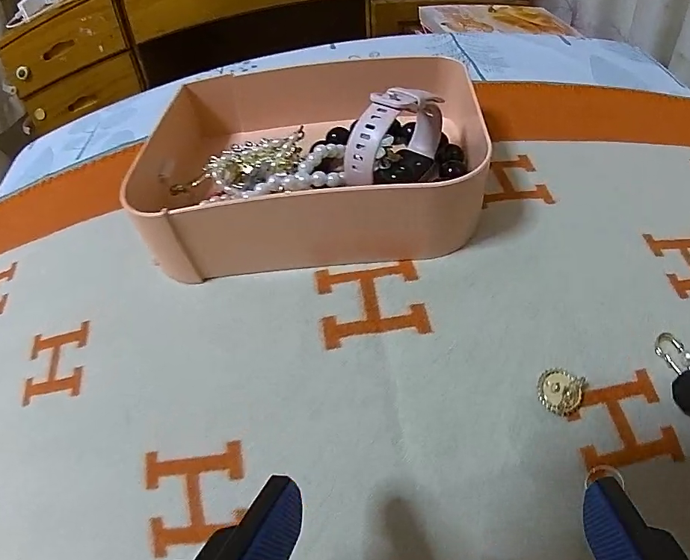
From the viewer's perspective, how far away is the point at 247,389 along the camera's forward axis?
18.6 centimetres

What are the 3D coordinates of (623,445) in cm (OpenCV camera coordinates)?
(10.8, 6.2, 14.7)

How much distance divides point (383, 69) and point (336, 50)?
148 mm

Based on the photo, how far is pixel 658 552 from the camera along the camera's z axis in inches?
2.38

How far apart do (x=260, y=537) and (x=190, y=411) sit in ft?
0.360

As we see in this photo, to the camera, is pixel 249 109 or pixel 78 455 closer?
pixel 78 455

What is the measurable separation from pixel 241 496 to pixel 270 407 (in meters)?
0.038

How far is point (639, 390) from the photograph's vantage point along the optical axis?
6.29 inches

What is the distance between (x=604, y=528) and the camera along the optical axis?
8.0 centimetres

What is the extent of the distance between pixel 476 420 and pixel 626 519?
0.298 feet

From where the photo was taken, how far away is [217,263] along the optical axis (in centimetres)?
21.8

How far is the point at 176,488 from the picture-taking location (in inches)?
6.44

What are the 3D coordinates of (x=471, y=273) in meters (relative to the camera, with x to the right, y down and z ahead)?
(0.058, -0.004, 0.207)

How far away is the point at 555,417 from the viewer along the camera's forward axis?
0.523 feet

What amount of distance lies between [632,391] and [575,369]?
0.027 metres

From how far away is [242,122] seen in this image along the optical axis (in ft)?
0.974

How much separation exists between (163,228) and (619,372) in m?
0.208

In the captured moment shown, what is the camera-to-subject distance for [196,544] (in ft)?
0.488

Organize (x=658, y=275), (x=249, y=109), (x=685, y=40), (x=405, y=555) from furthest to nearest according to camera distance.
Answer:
1. (x=685, y=40)
2. (x=249, y=109)
3. (x=658, y=275)
4. (x=405, y=555)

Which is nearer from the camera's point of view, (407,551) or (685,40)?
(407,551)

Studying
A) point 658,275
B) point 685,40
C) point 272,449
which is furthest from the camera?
point 685,40

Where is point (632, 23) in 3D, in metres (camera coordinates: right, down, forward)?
(0.422, -0.447, 0.556)

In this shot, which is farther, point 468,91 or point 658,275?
point 468,91
